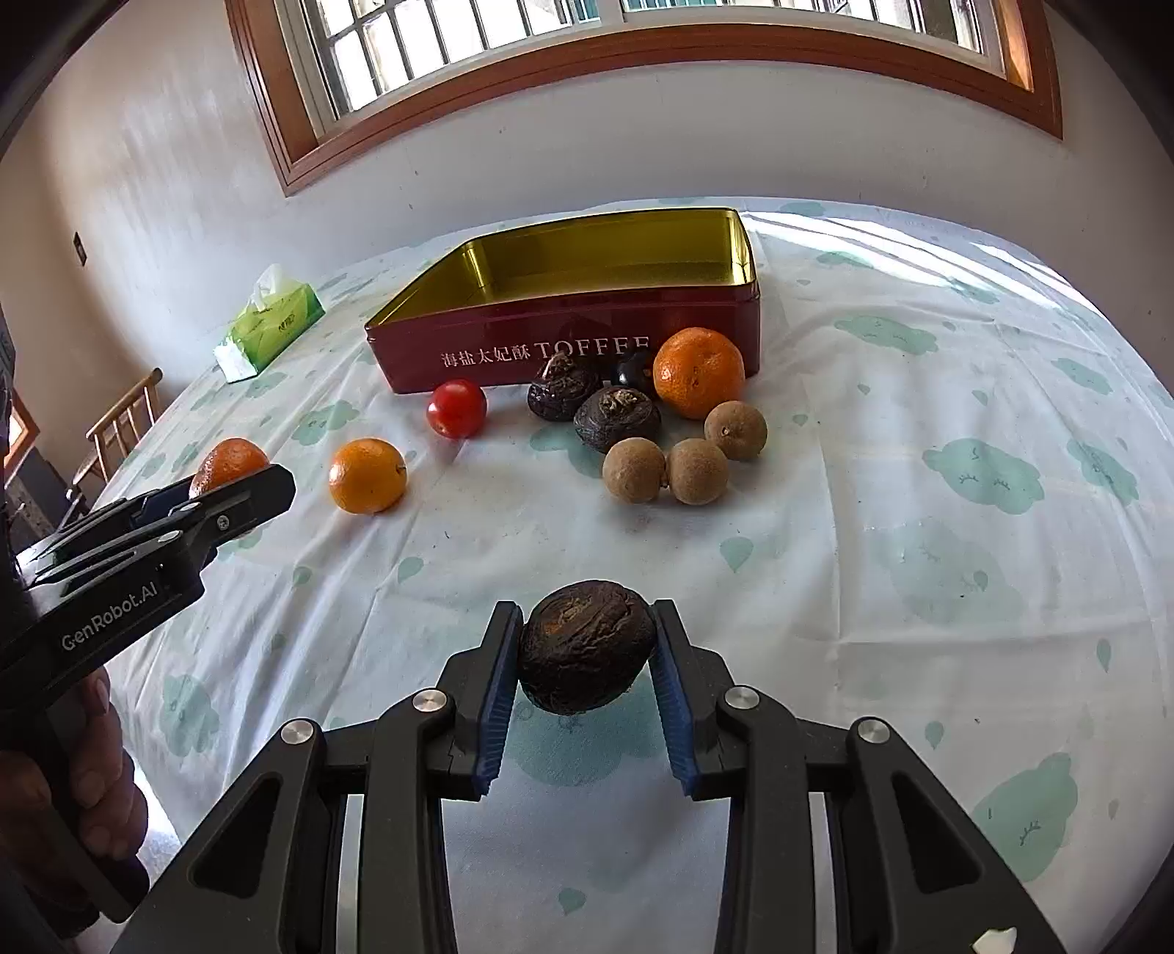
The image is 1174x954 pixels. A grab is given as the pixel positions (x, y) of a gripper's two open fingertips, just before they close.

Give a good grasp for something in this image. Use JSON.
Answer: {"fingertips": [[424, 437], [500, 412]]}

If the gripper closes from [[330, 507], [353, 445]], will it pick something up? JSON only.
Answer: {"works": false, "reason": "slips"}

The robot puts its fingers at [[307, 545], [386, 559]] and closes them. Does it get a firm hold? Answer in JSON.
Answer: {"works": false, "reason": "misses"}

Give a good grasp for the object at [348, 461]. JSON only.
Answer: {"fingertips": [[321, 498], [444, 448]]}

